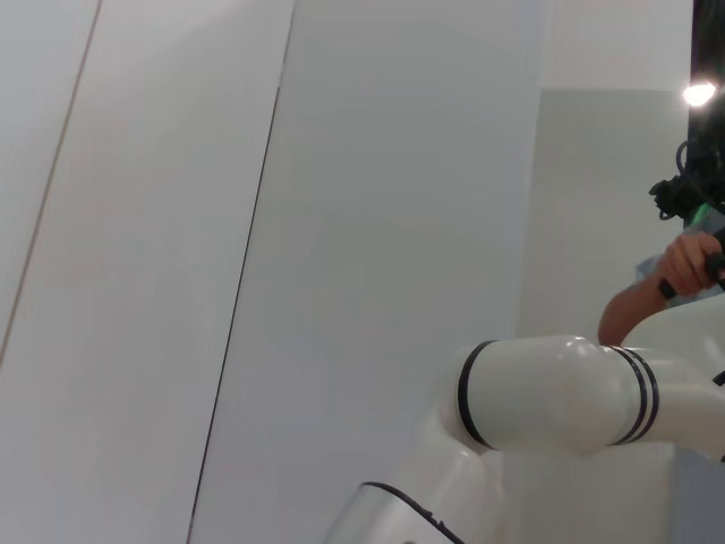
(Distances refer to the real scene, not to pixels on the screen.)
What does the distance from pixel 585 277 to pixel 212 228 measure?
124.0 cm

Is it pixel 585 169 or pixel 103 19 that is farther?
pixel 585 169

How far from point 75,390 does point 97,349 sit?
1.80 inches

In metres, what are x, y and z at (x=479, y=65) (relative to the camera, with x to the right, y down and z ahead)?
(0.180, -0.303, 1.000)

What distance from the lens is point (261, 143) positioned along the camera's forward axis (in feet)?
3.22

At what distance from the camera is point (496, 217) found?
3.110 feet

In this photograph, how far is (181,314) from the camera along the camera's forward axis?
32.27 inches

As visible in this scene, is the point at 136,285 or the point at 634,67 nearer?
the point at 136,285

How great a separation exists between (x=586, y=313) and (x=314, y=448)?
113.5 cm

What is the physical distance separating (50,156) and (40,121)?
31mm

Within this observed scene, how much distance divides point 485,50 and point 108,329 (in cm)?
65.6

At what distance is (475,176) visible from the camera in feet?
3.16

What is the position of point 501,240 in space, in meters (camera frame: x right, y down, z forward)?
(0.199, -0.047, 0.940)

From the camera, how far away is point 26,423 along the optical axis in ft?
1.96

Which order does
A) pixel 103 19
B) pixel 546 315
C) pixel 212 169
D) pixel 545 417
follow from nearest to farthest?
1. pixel 545 417
2. pixel 103 19
3. pixel 212 169
4. pixel 546 315

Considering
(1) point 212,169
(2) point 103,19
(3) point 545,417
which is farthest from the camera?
(1) point 212,169

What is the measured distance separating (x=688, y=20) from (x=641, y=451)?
1.20 metres

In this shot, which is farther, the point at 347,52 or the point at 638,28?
the point at 638,28

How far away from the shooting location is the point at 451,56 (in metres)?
1.01

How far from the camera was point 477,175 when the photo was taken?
0.96 m

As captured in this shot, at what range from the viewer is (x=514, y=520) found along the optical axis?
172.9 cm

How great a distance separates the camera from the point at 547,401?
395 mm

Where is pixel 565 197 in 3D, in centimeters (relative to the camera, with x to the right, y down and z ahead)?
(57.3, -21.1, 188.4)
